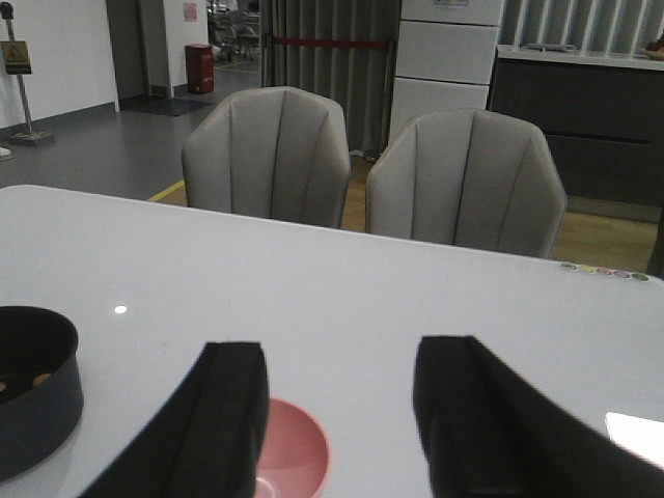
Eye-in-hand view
What's the camera depth reading for pixel column 46, row 322? Answer in cm. No need to be exact. Answer in a sentence.
It's 55 cm away.
From where this photo was taken, how far away is pixel column 271, row 150? Answer in cm. No need to be exact. Tell me briefly.
About 143 cm from the camera.
Camera-to-pixel column 220, row 452 range? Answer in cm. No need to be exact. Answer in a sentence.
It's roughly 8 cm from the lens.
Which one's further back, pixel column 460, row 300 or pixel column 192, row 461? Answer in a sentence.
That's pixel column 460, row 300.
